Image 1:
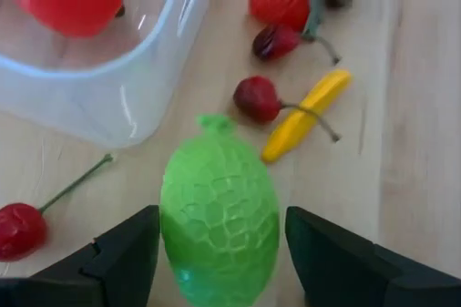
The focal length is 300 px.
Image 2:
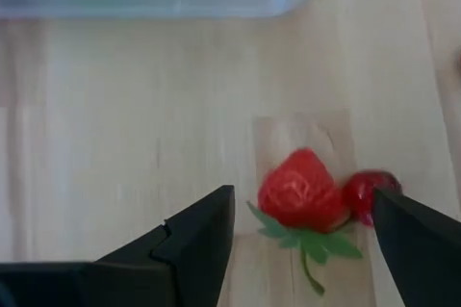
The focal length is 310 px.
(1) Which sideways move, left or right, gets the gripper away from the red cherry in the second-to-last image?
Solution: Right
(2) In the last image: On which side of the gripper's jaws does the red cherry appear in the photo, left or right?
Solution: Right
